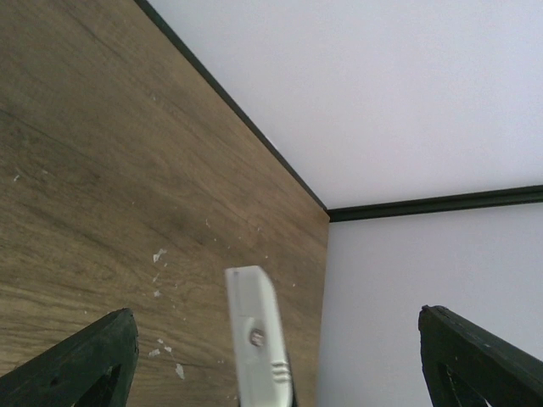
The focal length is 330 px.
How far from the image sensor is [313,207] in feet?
2.68

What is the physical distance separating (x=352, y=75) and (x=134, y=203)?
0.38m

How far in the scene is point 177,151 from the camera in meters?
0.45

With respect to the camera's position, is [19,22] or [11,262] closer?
[11,262]

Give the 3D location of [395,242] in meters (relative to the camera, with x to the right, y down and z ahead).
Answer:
(0.303, 0.090, 0.833)

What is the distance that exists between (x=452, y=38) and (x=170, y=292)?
503 millimetres

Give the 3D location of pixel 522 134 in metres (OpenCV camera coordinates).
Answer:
(0.441, -0.129, 0.586)

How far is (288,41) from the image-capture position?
0.49 m

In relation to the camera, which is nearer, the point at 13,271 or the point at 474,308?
the point at 13,271

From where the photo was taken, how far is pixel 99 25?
0.38 m

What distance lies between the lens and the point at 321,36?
474mm

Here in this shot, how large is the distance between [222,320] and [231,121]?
323 millimetres

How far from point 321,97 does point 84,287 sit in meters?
0.46

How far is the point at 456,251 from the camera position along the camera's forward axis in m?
0.75

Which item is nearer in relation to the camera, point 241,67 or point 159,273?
point 159,273

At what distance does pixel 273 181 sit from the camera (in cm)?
66.7

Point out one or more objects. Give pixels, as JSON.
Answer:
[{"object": "remote", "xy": [256, 335]}]

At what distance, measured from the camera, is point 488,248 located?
2.377 feet
